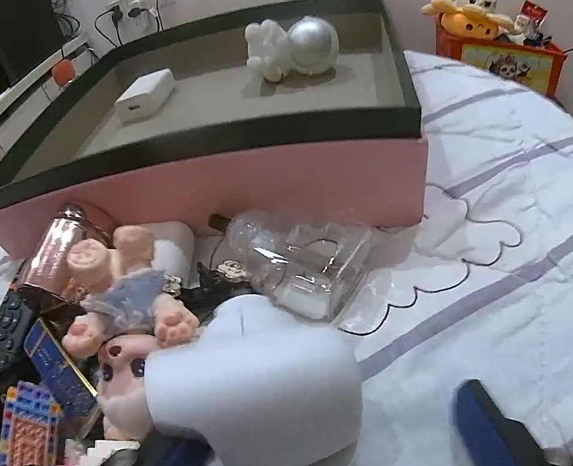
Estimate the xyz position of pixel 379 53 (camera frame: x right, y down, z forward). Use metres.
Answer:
(0.076, -0.163, 0.292)

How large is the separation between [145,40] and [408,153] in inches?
12.74

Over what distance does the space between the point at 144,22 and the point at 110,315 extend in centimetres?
121.4

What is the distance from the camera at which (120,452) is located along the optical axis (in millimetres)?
74

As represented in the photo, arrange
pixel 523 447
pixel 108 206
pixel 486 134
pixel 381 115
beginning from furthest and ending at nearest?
pixel 486 134
pixel 108 206
pixel 381 115
pixel 523 447

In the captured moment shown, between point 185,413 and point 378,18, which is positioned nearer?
point 185,413

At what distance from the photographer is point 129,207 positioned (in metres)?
0.171

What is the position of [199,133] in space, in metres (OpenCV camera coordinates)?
(-0.035, -0.040, 0.140)

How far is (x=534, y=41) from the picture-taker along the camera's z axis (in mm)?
717

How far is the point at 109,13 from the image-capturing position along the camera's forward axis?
3.186ft

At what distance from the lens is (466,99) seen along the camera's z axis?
22.2 cm

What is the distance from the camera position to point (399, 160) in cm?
13.5

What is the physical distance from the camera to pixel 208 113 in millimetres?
269

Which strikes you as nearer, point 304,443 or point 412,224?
point 304,443

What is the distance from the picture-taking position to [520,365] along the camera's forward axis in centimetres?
10.4

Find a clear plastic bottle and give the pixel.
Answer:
(304, 263)

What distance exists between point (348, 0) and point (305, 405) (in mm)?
323

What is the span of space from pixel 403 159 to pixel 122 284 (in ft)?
0.367
